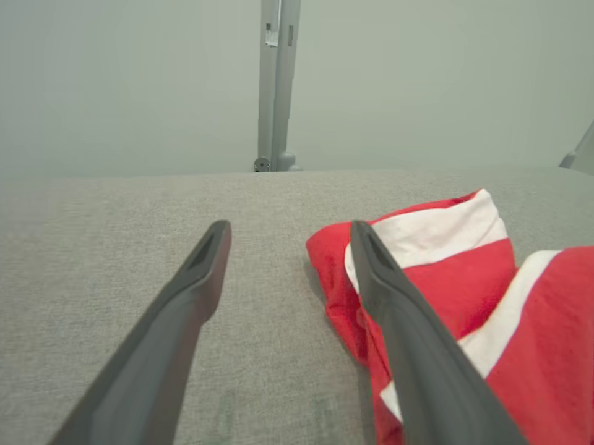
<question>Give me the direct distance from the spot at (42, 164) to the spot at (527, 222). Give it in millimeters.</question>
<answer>782 millimeters</answer>
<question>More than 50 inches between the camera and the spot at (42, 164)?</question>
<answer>no</answer>
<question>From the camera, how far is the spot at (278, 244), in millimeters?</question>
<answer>254 millimeters</answer>
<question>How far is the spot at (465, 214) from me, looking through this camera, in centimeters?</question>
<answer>18.6 centimeters</answer>
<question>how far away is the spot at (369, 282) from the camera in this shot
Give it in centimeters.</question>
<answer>8.5 centimeters</answer>
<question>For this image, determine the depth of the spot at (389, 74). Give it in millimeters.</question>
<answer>649 millimeters</answer>
